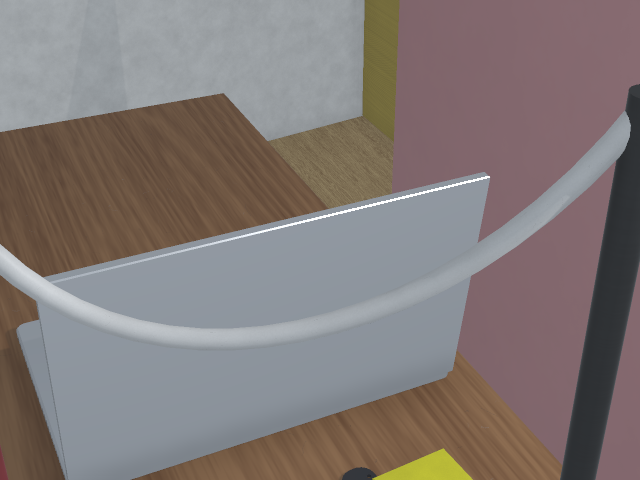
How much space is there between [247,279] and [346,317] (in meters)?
0.216

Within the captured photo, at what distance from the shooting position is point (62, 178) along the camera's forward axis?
1210 mm

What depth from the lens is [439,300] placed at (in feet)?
2.653

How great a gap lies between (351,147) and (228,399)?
2.564 meters

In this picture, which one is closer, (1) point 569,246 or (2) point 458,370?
(2) point 458,370

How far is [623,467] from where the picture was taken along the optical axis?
1.222 m

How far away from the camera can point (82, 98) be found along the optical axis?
2.895 m

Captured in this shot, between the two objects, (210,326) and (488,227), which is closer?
(210,326)

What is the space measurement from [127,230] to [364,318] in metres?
0.661

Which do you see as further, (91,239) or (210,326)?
(91,239)

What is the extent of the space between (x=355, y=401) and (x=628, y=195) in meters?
0.445

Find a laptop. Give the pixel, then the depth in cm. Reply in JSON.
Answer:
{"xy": [250, 283], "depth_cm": 70.2}

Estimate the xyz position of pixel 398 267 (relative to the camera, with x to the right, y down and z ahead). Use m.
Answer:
(0.062, 0.022, 0.761)

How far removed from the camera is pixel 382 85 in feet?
10.815

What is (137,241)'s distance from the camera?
1083mm

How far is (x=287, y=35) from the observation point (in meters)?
3.179

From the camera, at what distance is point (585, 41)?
3.635 feet

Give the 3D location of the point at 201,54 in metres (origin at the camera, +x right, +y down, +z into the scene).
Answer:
(-0.371, -0.581, 3.042)
